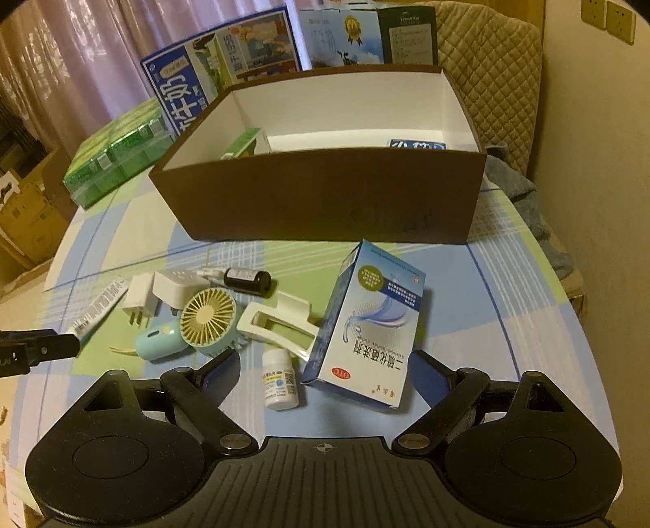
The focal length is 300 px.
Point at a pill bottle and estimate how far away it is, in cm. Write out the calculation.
Position in the image: (278, 382)
Edges: (277, 347), (282, 411)
Span in pixels = √((282 − 277)² + (411 − 347)²) = 64 px
Actual span ≈ 5.3 cm
Distance from the camera = focal length × actual span / span in pixels = 300 × 5.3 / 64 = 24.8 cm
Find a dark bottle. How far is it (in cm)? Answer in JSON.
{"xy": [248, 281], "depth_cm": 29.7}
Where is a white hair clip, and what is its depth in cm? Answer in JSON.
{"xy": [276, 320], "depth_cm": 26.9}
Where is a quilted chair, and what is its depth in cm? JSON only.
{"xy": [486, 61], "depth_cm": 50.6}
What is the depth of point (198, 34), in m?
0.36
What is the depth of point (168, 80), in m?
0.42
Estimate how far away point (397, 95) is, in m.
0.39
